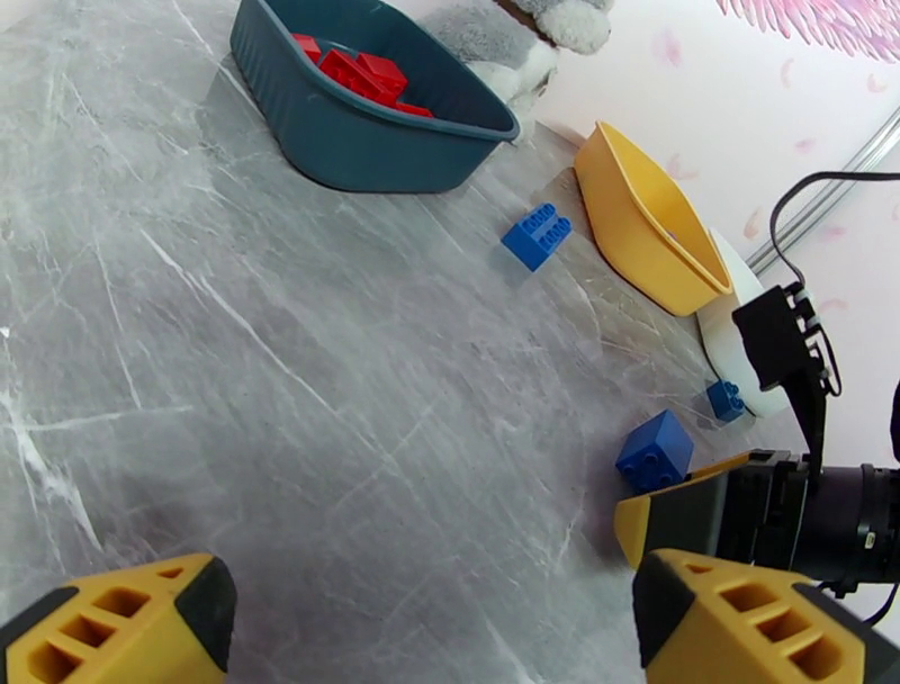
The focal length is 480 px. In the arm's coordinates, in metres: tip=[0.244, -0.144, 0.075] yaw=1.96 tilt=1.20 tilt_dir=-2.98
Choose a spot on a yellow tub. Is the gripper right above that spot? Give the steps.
Yellow tub: pixel (651, 236)
Spot straight below the gripper: (334, 609)
Offset right in the picture ≈ 0.215 m
Offset up in the picture ≈ 0.277 m
Picture right, in the arm's axes = (cos(yaw), sin(yaw)) = (cos(1.96), sin(1.96)) = (-0.379, 0.925)
Picture up, in the arm's axes = (-sin(yaw), cos(yaw)) = (-0.925, -0.379)
Move = offset right × picture right + offset up × picture up = 0.215 × (-0.379, 0.925) + 0.277 × (-0.925, -0.379) = (-0.338, 0.094) m
New position = tip + move = (0.244, -0.144) + (-0.338, 0.094) = (-0.094, -0.050) m
Length of the move = √((-0.338)² + 0.094²) = 0.351 m
Lined up (within 0.02 m)? 0.351 ≥ 0.02, so no
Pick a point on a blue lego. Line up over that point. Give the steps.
Blue lego: pixel (654, 459)
Spot straight below the gripper: (334, 609)
Offset right in the picture ≈ 0.167 m
Offset up in the picture ≈ 0.082 m
Picture right, in the arm's axes = (cos(yaw), sin(yaw)) = (cos(1.96), sin(1.96)) = (-0.379, 0.925)
Picture up, in the arm's axes = (-sin(yaw), cos(yaw)) = (-0.925, -0.379)
Move = offset right × picture right + offset up × picture up = 0.167 × (-0.379, 0.925) + 0.082 × (-0.925, -0.379) = (-0.139, 0.123) m
New position = tip + move = (0.244, -0.144) + (-0.139, 0.123) = (0.105, -0.021) m
Length of the move = √((-0.139)² + 0.123²) = 0.186 m
Already lined up (within 0.02 m)? 0.186 ≥ 0.02, so no
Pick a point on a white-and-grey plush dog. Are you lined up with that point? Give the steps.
White-and-grey plush dog: pixel (507, 41)
Spot straight below the gripper: (334, 609)
Offset right in the picture ≈ 0.047 m
Offset up in the picture ≈ 0.382 m
Picture right, in the arm's axes = (cos(yaw), sin(yaw)) = (cos(1.96), sin(1.96)) = (-0.379, 0.925)
Picture up, in the arm's axes = (-sin(yaw), cos(yaw)) = (-0.925, -0.379)
Move = offset right × picture right + offset up × picture up = 0.047 × (-0.379, 0.925) + 0.382 × (-0.925, -0.379) = (-0.371, -0.101) m
New position = tip + move = (0.244, -0.144) + (-0.371, -0.101) = (-0.127, -0.245) m
Length of the move = √((-0.371)² + (-0.101)²) = 0.385 m
Lined up (within 0.02 m)? 0.385 ≥ 0.02, so no
